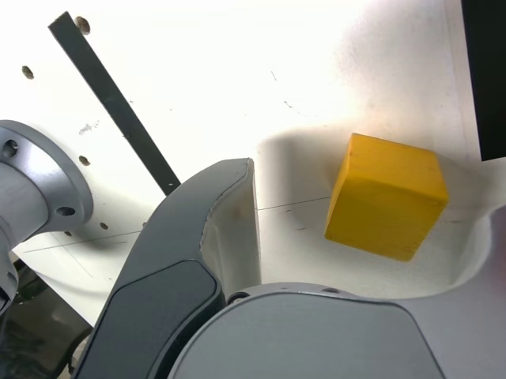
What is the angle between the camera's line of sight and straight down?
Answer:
40 deg
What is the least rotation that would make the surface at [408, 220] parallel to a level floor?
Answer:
6 deg
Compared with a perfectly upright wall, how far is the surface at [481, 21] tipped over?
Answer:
90 deg
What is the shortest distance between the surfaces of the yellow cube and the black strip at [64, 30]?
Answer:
0.110 metres
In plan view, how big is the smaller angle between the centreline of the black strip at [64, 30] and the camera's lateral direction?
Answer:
62 deg
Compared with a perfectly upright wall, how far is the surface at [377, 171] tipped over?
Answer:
3 deg
